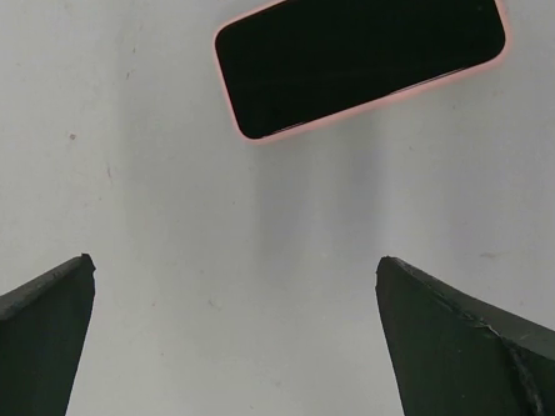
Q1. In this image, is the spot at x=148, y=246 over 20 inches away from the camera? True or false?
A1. False

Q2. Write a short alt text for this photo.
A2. A phone in a pink case lies on a pale surface in front of two dark gripper fingers.

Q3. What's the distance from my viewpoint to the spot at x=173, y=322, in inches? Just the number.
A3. 12.3

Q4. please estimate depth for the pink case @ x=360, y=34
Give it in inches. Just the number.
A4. 10.6

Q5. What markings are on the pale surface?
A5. Small dark specks and scuffs

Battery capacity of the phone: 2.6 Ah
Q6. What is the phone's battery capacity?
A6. 2.6 Ah

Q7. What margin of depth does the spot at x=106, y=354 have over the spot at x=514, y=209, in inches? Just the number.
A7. 2.4

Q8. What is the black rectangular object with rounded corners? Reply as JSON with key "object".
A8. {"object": "phone"}

